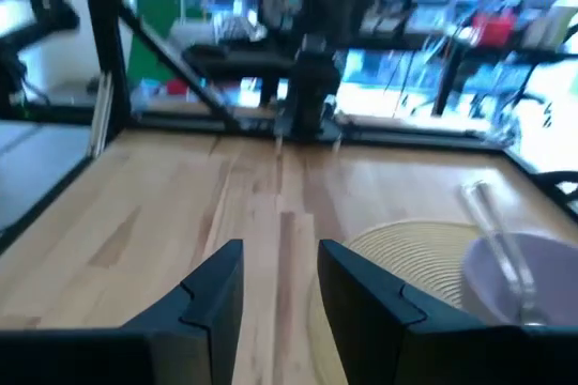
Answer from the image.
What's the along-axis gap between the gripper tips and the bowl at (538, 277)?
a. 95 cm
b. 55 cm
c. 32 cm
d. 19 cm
d

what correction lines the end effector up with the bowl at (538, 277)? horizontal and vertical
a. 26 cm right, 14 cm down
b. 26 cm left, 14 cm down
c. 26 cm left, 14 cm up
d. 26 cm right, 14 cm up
a

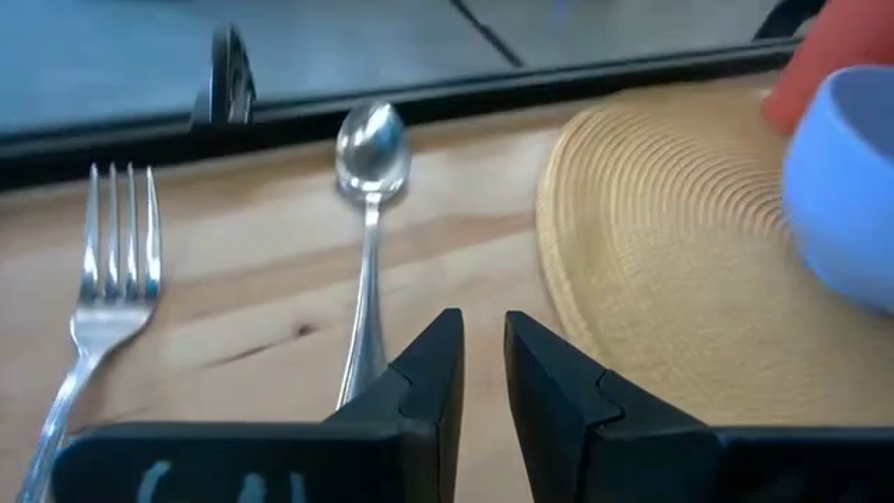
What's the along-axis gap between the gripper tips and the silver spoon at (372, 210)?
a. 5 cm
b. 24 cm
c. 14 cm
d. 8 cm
c

